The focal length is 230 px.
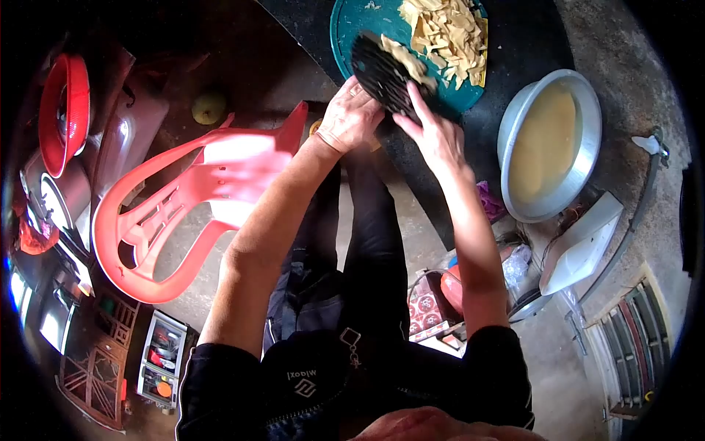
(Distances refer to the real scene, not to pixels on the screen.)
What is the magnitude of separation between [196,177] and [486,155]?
0.836 meters

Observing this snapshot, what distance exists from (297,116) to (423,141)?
58.9 centimetres

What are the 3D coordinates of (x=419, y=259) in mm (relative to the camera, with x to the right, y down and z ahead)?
(514, 310, 1681)

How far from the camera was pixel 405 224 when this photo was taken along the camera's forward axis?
57.67 inches

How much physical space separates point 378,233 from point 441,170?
30.1cm

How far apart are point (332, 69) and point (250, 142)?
15.39 inches

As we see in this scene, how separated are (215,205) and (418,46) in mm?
790

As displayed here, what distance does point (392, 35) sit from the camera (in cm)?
25.6

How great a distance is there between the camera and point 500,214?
0.499 m

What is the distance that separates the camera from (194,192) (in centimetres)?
62.8

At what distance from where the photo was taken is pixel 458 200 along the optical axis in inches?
12.66

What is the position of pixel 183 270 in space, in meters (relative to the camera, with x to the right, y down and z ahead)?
(-0.521, 0.159, 0.541)

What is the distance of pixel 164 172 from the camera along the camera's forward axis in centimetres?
94.8

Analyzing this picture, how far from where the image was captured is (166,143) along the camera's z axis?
90.8 cm

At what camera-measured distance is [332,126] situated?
0.321 meters

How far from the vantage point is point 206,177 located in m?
0.635

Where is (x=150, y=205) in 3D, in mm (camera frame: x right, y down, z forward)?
(-574, -40, 447)
